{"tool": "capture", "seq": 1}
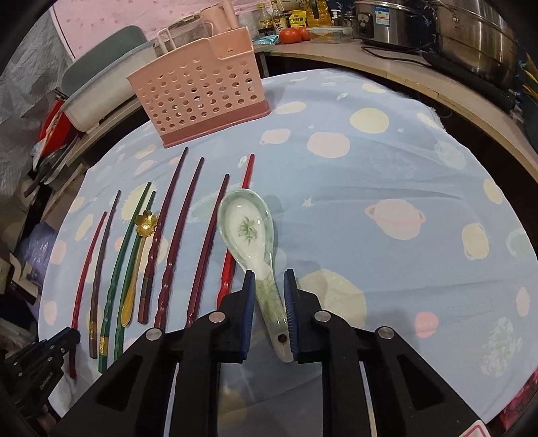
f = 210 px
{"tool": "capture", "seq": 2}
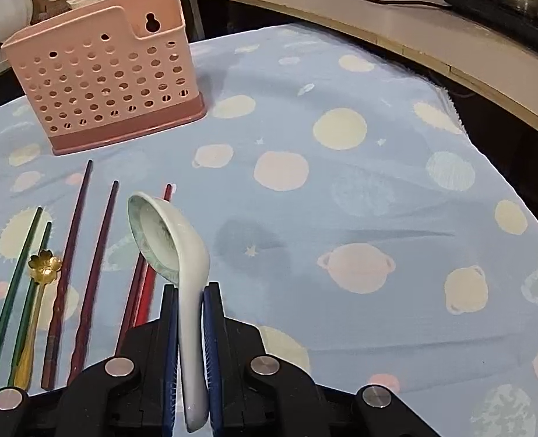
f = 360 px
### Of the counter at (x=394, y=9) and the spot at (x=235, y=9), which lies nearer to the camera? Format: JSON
{"estimate": "counter at (x=394, y=9)"}

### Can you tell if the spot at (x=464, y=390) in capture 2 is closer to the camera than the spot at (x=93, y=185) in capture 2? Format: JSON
{"estimate": true}

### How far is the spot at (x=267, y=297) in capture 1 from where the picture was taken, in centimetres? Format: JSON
{"estimate_cm": 12.5}

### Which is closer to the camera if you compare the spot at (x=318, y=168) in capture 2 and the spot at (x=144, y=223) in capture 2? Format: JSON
{"estimate": "spot at (x=144, y=223) in capture 2"}

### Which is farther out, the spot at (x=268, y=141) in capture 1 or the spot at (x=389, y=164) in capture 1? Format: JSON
{"estimate": "spot at (x=268, y=141) in capture 1"}

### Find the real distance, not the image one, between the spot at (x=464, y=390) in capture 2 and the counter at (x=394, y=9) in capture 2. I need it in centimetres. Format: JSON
{"estimate_cm": 55.8}

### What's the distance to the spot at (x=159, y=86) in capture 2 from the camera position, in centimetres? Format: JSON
{"estimate_cm": 34.2}

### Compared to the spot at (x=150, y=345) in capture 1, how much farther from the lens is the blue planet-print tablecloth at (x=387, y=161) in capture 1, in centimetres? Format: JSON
{"estimate_cm": 12.0}

